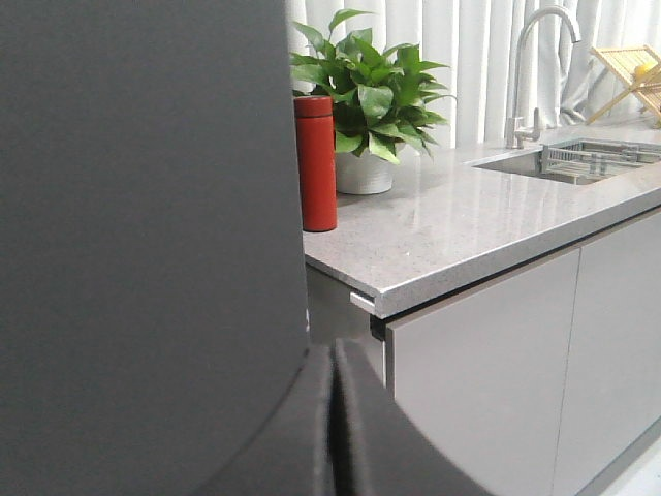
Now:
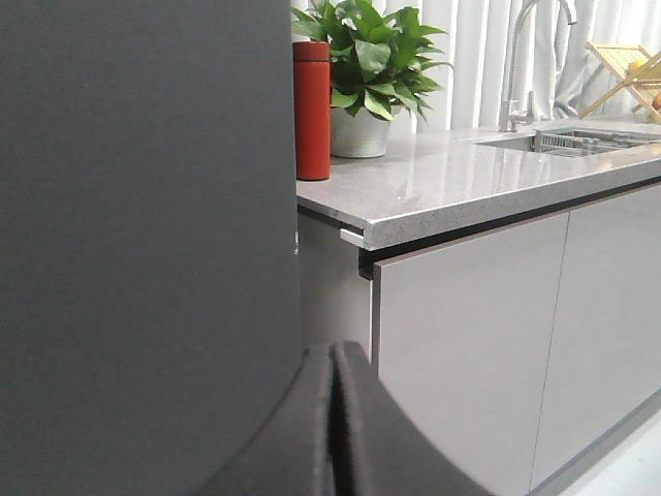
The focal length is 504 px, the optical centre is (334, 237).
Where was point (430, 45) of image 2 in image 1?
[432, 81]
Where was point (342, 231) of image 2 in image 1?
[352, 296]
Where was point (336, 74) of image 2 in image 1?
[339, 116]
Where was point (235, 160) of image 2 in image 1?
[246, 275]
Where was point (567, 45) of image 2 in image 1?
[571, 52]
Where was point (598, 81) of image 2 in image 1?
[604, 84]
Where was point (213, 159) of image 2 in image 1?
[224, 279]
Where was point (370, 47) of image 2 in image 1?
[372, 91]
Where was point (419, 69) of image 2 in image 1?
[422, 105]
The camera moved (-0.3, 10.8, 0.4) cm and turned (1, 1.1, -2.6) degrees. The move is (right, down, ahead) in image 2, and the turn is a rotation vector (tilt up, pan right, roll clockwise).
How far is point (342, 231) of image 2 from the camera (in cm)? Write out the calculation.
Match in image 1: (352, 296)
Lens distortion: small
Corrected for the turn = (352, 296) rotated by (-1, -1.1, 2.6) degrees = (339, 305)
Disparity in y = 305 - 231 = 74 px
Pixels from centre = 305 - 237 = 68 px
Depth = (focal length * move down - pixels from centre * move ahead) / disparity = (504 * 10.8 - 68 * 0.4) / 74 = (5443.2 - 27.2) / 74 = 5416 / 74 = 73.2 cm
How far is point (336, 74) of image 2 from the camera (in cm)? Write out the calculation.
Match in image 1: (339, 116)
Lens distortion: small
Corrected for the turn = (339, 116) rotated by (-1, -1.1, 2.6) degrees = (335, 125)
Disparity in y = 125 - 74 = 51 px
Pixels from centre = 125 - 237 = -112 px
Depth = (focal length * move down - pixels from centre * move ahead) / disparity = (504 * 10.8 - (-112) * 0.4) / 51 = (5443.2 - (-44.8)) / 51 = 5488 / 51 = 107.6 cm
